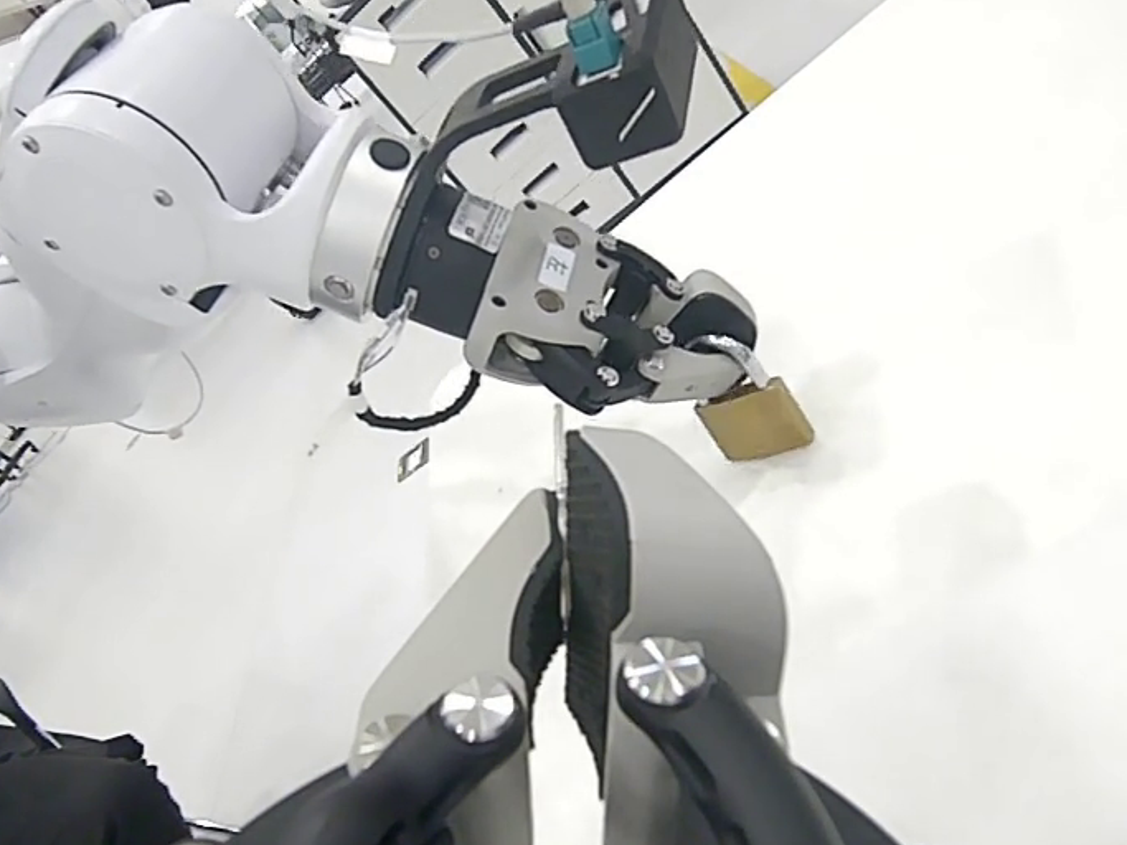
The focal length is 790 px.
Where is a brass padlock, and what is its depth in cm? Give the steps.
Location: (758, 418)
Endpoints: (703, 425), (775, 378)
Size in pixels = sqrt((775 - 703)^2 + (425 - 378)^2) = 86 px
True size: about 3.8 cm
Distance from the camera = focal length * true size / size in pixels = 790 * 3.8 / 86 = 34.9 cm
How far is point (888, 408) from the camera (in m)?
0.33
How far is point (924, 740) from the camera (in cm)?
23.9
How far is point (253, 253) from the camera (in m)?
0.29
